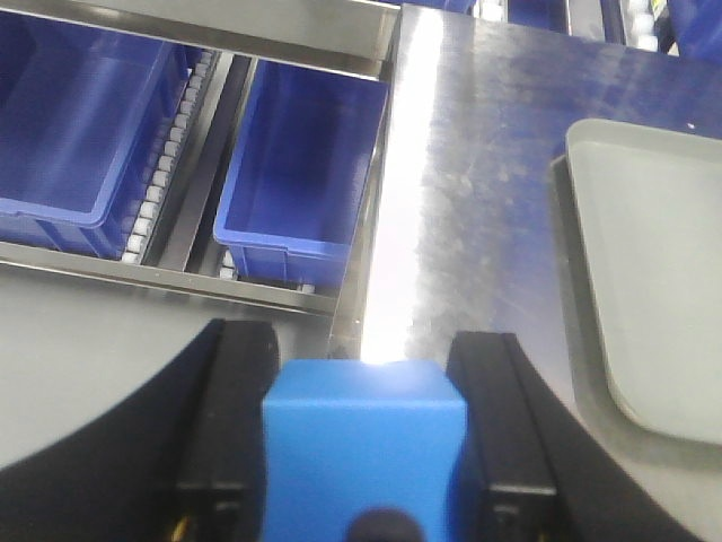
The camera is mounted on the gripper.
Query: I'd like to know which is nearer the camera: point x=678, y=367 or the blue block located at x=361, y=452.
Result: the blue block located at x=361, y=452
Query: i need the depth for point x=47, y=129
Result: 39.9 in
Query: How far away from the viewer does point x=238, y=409 sit?
Result: 3.4 in
Query: Which sits further from the lens, point x=380, y=46 or point x=528, y=207?
Result: point x=380, y=46
Query: For my depth test, please say which of point x=402, y=171 and point x=463, y=442 is the farther object.
Result: point x=402, y=171
Query: how far is it the blue block located at x=361, y=452 to point x=463, y=442
Result: 0.6 in
